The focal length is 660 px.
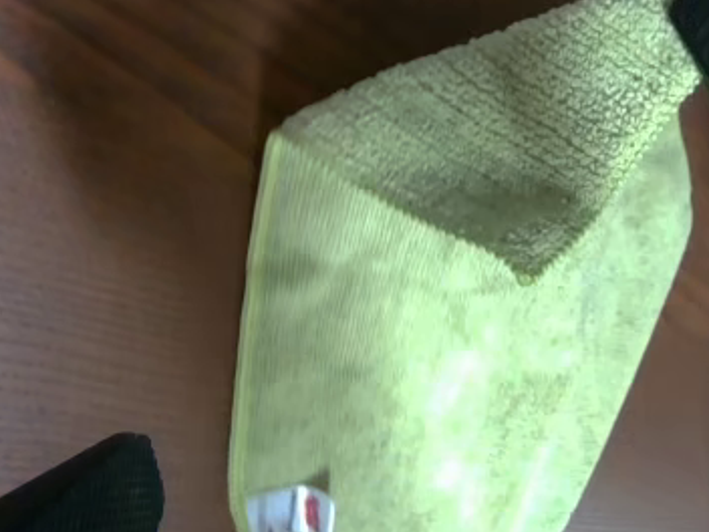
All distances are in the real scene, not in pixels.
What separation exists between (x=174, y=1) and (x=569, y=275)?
0.205 m

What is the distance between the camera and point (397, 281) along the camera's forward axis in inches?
10.19

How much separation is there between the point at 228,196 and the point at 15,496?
16.2 centimetres

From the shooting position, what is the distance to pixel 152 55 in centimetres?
21.5

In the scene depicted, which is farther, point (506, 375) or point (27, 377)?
point (506, 375)

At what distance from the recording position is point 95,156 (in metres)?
0.213

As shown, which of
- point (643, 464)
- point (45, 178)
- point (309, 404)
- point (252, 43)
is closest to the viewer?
point (45, 178)

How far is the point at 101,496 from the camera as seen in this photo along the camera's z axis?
89mm

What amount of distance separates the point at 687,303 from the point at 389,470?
22.3 cm

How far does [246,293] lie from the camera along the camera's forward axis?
0.244m

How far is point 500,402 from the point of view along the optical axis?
304 mm

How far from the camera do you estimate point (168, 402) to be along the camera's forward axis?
240mm

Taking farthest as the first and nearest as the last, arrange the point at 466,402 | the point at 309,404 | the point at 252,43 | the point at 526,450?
the point at 526,450
the point at 466,402
the point at 309,404
the point at 252,43

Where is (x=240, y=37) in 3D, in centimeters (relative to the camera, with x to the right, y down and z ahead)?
(-3.8, -7.8, 22.6)

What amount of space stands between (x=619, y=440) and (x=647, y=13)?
0.961 ft

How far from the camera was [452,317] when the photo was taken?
276 mm

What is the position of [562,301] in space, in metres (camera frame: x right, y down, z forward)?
(0.101, 0.017, 0.307)

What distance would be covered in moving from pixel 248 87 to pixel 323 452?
14.2 centimetres

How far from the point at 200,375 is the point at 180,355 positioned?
11 millimetres

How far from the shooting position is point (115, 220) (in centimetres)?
22.0

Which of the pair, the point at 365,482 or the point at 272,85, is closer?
the point at 272,85

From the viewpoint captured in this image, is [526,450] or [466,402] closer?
[466,402]

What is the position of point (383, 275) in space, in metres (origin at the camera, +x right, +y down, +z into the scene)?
(0.012, 0.003, 0.255)
